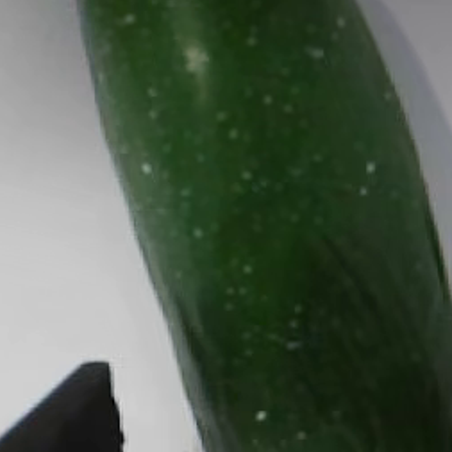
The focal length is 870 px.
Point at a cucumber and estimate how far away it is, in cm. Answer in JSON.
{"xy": [290, 304], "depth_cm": 11.1}
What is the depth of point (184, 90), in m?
0.107
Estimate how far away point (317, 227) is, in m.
0.111
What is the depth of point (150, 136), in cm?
11.0
